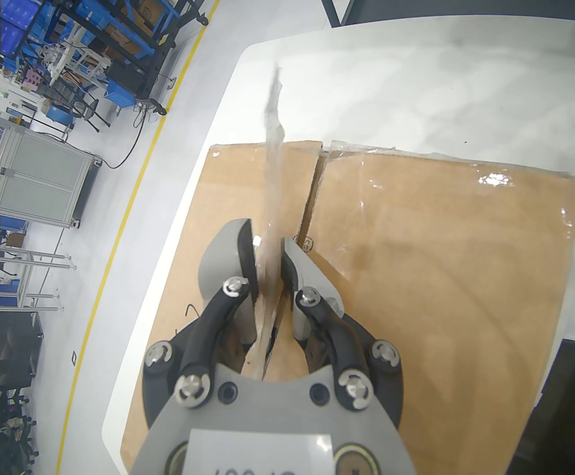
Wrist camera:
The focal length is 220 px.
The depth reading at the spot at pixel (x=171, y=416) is 5.2 centimetres.
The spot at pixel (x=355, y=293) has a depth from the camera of 11.6 centimetres.
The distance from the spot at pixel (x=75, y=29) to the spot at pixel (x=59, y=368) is 341.9 centimetres.
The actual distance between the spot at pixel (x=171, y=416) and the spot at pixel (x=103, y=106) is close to 461.3 centimetres.
